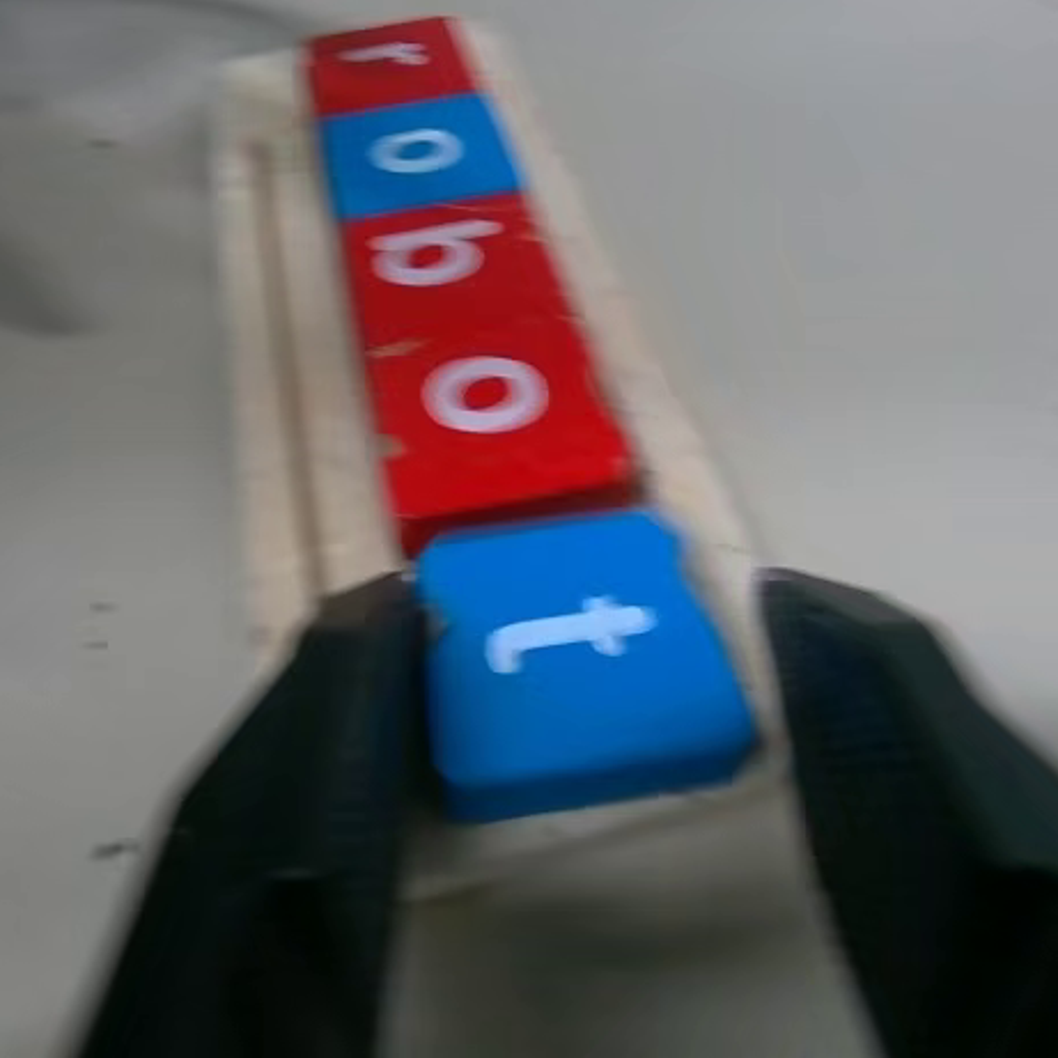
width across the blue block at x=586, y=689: 3.1 centimeters.
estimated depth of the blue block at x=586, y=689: 9.2 centimeters.
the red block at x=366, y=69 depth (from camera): 16.8 centimeters.
